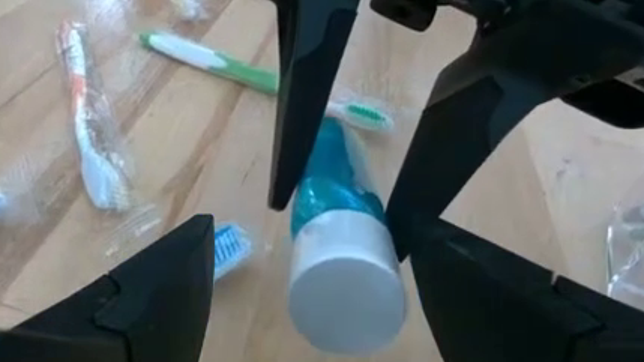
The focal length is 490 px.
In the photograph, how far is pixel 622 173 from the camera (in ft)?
1.076

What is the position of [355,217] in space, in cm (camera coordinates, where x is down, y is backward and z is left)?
(0.7, -10.5, -0.7)

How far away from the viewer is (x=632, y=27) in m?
0.120

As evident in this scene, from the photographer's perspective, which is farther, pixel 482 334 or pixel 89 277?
pixel 89 277

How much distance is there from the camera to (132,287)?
67 millimetres

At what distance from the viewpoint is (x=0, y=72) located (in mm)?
268

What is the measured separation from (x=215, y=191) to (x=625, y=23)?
17.6 centimetres

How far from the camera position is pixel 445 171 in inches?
5.05

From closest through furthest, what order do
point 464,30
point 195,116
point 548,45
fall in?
point 548,45, point 195,116, point 464,30

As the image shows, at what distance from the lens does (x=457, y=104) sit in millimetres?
135

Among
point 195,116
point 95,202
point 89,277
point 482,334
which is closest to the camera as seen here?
point 482,334

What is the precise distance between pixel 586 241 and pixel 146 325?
0.264m

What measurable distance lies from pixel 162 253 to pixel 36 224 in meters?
0.154

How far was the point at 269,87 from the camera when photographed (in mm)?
309

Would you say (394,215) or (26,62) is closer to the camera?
(394,215)

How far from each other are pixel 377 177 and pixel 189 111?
11.5 centimetres

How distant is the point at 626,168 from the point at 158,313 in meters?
0.345

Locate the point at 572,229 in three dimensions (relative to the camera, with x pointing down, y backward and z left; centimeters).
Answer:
(2.5, -27.7, -13.2)

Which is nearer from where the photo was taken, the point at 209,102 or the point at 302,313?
the point at 302,313

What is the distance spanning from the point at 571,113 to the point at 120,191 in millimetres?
322

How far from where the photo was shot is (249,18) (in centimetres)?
38.7

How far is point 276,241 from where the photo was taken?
224 millimetres

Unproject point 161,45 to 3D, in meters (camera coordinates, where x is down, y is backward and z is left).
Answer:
(-0.093, -0.317, 0.111)
